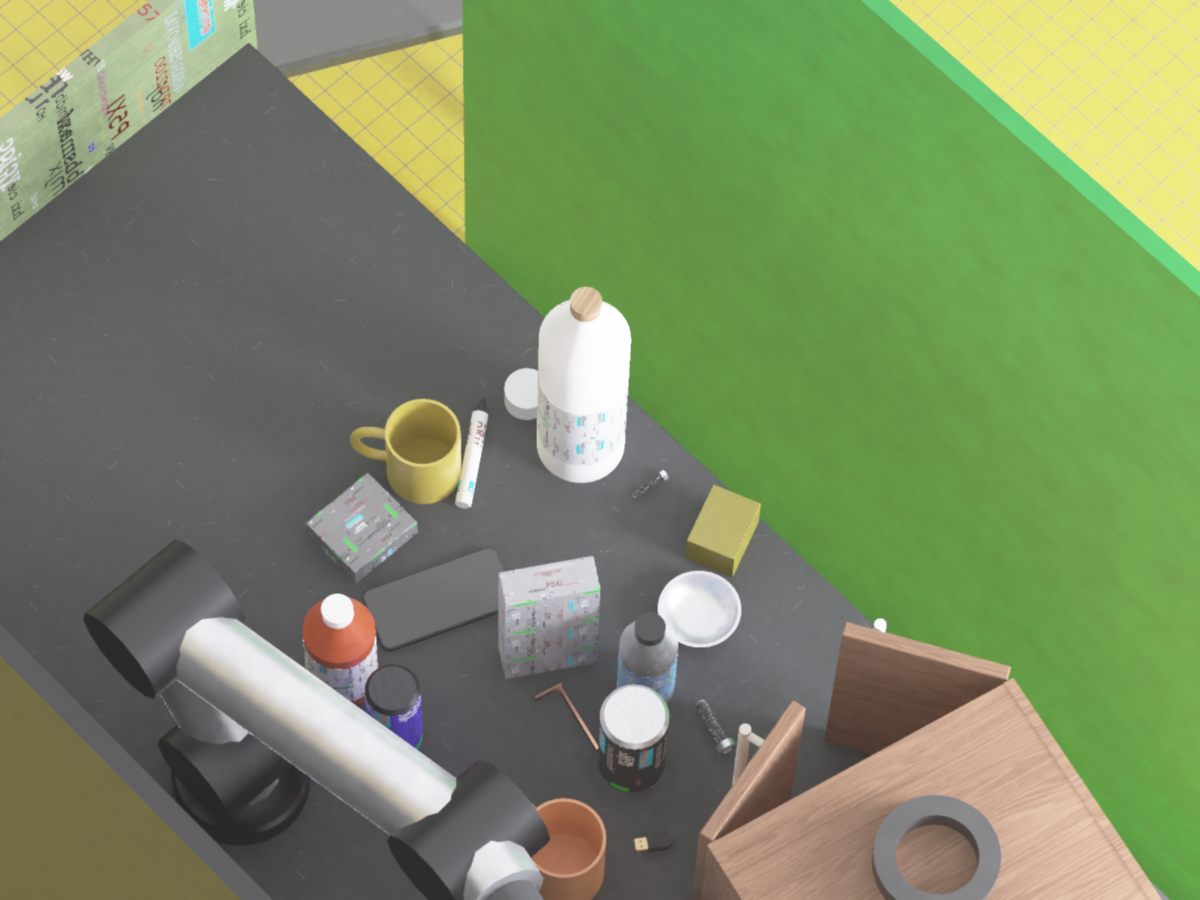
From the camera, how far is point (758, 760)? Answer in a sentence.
The camera sees point (758, 760) at a depth of 420 cm.
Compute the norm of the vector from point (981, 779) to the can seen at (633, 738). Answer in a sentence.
The actual distance between point (981, 779) and the can seen at (633, 738) is close to 36 cm.
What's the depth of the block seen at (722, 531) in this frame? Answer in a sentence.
The block seen at (722, 531) appears at a camera distance of 454 cm.
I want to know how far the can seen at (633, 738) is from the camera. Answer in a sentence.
The camera depth at the can seen at (633, 738) is 436 cm.
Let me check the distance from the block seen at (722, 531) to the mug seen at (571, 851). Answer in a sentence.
The block seen at (722, 531) and the mug seen at (571, 851) are 36 cm apart.
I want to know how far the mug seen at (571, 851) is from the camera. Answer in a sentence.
The distance from the camera to the mug seen at (571, 851) is 444 cm.
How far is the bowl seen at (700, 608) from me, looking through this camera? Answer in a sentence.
In this image, the depth of the bowl seen at (700, 608) is roughly 455 cm.
